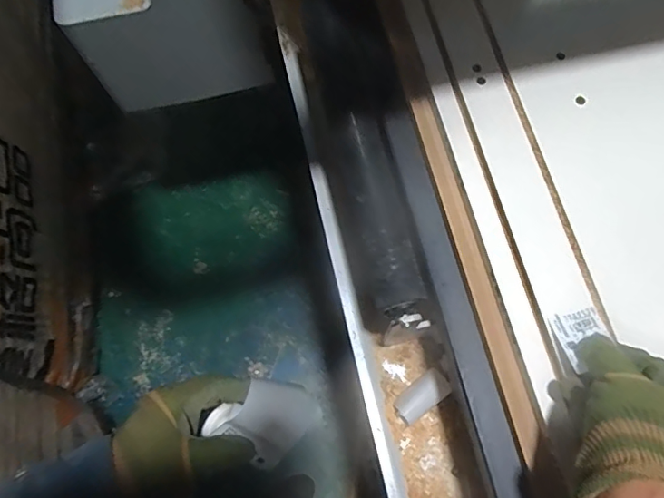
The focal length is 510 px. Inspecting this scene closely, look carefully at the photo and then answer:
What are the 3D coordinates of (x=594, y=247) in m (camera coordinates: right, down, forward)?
(0.301, -0.002, 0.579)

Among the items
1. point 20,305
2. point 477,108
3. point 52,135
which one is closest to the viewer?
point 477,108

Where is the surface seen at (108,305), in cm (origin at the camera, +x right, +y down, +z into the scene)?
(-62.7, 15.8, 145.4)

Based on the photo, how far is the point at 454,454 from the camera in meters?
0.57

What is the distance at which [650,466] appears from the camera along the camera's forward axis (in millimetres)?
305

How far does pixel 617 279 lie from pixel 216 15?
0.70 m

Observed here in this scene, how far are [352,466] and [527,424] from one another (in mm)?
921

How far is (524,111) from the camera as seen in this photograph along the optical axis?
1.722 ft

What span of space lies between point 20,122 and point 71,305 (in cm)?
44.1

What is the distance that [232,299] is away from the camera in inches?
58.31

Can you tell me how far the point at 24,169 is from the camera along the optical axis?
3.721ft

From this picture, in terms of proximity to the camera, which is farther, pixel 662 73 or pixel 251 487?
pixel 251 487

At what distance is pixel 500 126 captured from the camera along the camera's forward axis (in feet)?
1.70

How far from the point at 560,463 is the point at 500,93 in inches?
13.87

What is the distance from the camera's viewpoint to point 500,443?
45.0 cm

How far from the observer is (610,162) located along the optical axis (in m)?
0.55

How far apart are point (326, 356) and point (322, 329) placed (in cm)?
7.2

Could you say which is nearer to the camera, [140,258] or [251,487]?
[251,487]

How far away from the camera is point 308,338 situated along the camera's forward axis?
1.40 meters

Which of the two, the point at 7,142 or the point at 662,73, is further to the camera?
the point at 7,142

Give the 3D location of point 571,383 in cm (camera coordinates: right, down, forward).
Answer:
(19.0, 10.7, 40.1)

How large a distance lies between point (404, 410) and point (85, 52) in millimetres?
746

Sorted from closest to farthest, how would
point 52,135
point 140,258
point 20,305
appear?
point 20,305
point 52,135
point 140,258
